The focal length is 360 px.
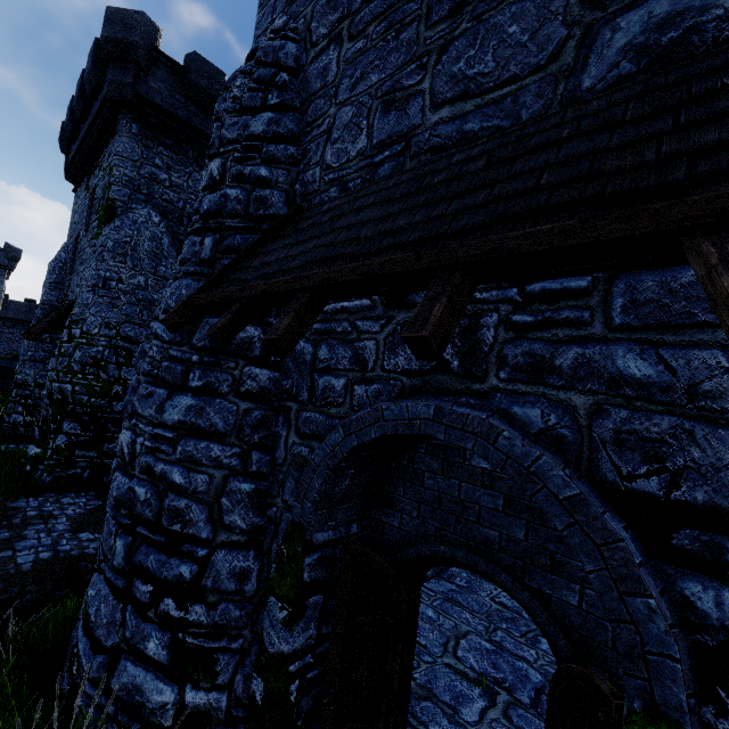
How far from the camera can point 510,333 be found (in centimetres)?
274

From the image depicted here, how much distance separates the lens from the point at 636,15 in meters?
2.44

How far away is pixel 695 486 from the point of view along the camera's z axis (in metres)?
1.96

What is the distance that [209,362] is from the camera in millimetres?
4723

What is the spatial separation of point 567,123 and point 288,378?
3.61 m

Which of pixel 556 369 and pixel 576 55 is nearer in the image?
pixel 556 369

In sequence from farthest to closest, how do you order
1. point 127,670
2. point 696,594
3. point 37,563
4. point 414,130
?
point 37,563, point 127,670, point 414,130, point 696,594

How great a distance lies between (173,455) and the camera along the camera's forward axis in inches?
181

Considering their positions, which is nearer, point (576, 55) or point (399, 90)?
point (576, 55)

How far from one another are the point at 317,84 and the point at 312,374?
13.1 feet

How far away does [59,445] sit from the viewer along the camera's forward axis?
39.7ft

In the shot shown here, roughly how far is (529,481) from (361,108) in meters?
4.34

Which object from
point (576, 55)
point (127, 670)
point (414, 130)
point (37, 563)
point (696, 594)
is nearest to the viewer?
point (696, 594)

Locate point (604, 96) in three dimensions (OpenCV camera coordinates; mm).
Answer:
(1548, -1732, 2354)

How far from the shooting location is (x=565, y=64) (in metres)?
2.71

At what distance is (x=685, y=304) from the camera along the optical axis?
208 cm

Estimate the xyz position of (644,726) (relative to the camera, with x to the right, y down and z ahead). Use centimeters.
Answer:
(147, 190, 192)

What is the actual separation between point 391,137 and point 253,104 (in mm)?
2810

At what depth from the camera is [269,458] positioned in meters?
4.61

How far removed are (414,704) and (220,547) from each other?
12.4 ft

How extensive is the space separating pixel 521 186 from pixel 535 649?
8209 mm

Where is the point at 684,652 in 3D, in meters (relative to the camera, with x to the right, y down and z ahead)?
(1.64, 1.47, 1.87)

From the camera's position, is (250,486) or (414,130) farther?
(250,486)
